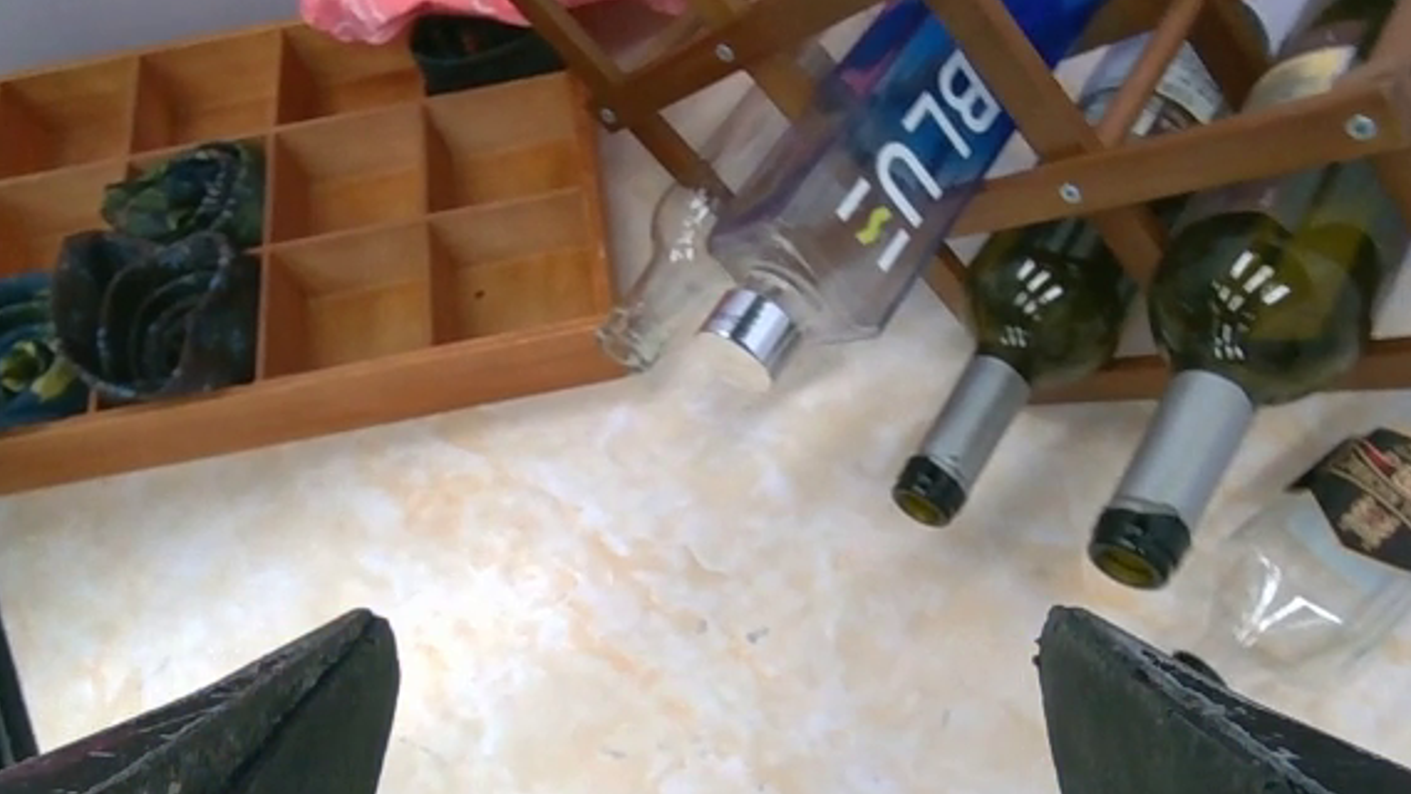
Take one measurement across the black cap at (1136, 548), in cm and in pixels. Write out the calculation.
Real span ≈ 2.7 cm
Edge pixels: (1092, 543), (1183, 555)
Span in pixels = sqrt((1183 - 1092)^2 + (555 - 543)^2) = 92 px
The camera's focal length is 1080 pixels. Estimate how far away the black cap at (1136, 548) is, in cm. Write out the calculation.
Distance from the camera = focal length * real span / span in pixels = 1080 * 2.7 / 92 = 31.7 cm
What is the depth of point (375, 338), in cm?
57.1
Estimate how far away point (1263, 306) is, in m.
0.349
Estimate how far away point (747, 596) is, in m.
0.499
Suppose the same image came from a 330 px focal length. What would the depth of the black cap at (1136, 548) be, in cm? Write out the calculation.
Distance from the camera = focal length * real span / span in pixels = 330 * 2.7 / 92 = 9.7 cm
